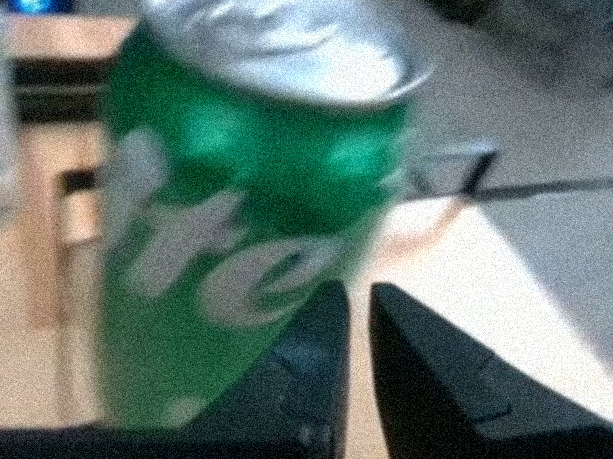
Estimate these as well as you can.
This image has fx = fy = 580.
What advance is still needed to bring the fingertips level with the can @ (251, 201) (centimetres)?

about 1.8 centimeters

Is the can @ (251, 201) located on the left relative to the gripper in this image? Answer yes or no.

yes

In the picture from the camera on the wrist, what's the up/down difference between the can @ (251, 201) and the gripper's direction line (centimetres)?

up: 1.6 centimeters

